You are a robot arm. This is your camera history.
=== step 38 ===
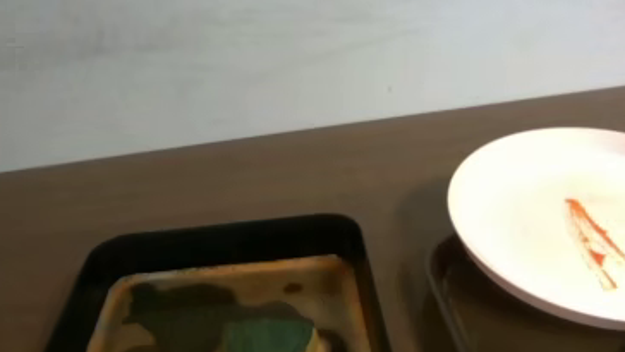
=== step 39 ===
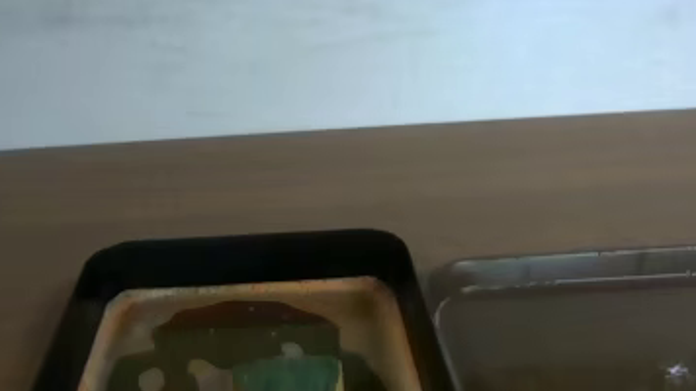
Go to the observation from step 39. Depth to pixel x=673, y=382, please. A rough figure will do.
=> 34cm
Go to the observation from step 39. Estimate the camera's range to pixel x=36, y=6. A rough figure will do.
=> 54cm
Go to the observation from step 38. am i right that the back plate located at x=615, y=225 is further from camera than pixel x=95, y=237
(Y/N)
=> N
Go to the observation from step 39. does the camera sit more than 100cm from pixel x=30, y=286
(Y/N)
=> N
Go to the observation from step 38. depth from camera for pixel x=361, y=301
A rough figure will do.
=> 36cm
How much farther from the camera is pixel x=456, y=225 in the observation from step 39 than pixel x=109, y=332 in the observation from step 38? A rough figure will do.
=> 12cm
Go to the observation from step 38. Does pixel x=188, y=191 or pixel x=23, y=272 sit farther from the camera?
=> Pixel x=188, y=191
